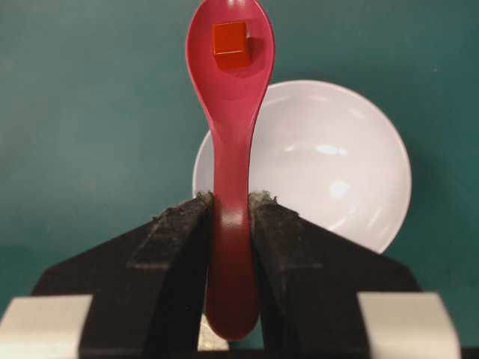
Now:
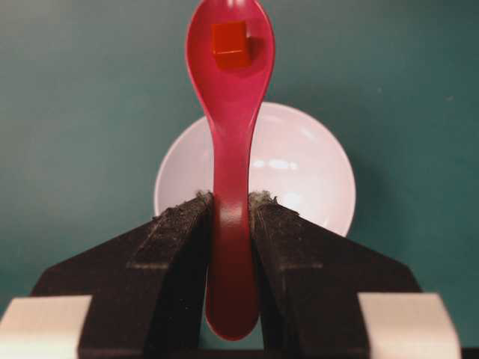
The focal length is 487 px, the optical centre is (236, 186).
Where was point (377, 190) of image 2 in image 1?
[432, 178]
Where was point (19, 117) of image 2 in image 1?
[52, 92]
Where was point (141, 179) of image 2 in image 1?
[176, 161]
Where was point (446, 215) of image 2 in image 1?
out of view
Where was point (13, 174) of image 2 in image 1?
[44, 152]
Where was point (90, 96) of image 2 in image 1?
[125, 72]
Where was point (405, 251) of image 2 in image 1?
[461, 246]
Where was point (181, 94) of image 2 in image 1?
hidden
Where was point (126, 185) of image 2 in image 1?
[161, 166]
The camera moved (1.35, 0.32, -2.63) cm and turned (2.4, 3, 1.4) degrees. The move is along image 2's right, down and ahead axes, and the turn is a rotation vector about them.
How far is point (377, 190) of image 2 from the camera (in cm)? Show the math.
Same point in image 1: (432, 178)
Lens distortion: small
With the camera's turn undone = (432, 178) rotated by (-2.4, -3, -1.4) degrees = (403, 194)
Parallax in x = 403 - 377 = 26 px
Pixels from centre = 403 - 236 = 167 px
Depth = (focal length * move right - pixels from centre * move ahead) / parallax = (487 * 1.35 - 167 * (-2.63)) / 26 = (657.45 - (-439.21)) / 26 = 1096.66 / 26 = 42.2 cm
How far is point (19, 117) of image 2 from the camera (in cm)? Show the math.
Same point in image 1: (52, 92)
Lens distortion: small
With the camera's turn undone = (52, 92) rotated by (-2.4, -3, -1.4) degrees = (22, 116)
Parallax in x = 22 - 19 = 3 px, too small to triangulate
Depth by eye: about 50.4 cm
